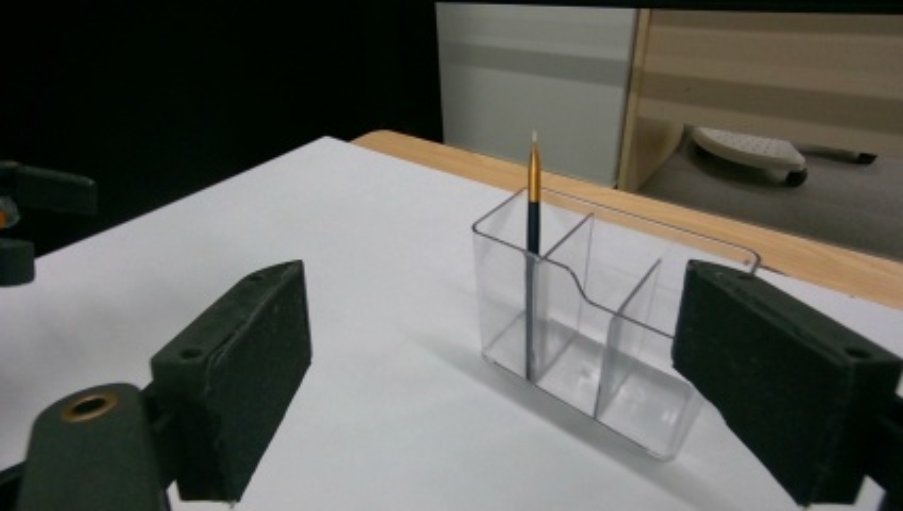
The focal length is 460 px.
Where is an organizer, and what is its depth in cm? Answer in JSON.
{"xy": [582, 299], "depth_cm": 21.6}
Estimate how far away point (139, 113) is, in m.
1.086
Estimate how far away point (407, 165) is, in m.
0.561
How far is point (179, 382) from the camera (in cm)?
6.0
